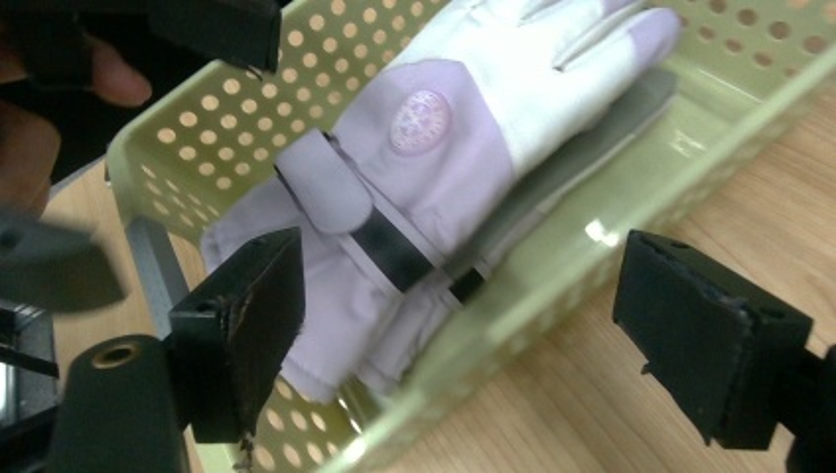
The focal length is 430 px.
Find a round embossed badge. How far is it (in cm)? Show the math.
Location: (422, 117)
Edge pixels: (395, 147), (444, 99)
Size in pixels = √((444 - 395)² + (147 - 99)²) = 69 px
Actual size ≈ 2.9 cm
Depth = focal length · actual size / size in pixels = 430 · 2.9 / 69 = 18.1 cm
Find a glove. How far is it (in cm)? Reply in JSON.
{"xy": [511, 71], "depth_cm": 18.1}
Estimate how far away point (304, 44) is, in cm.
25.1
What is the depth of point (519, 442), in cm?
18.3
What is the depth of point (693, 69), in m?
0.235
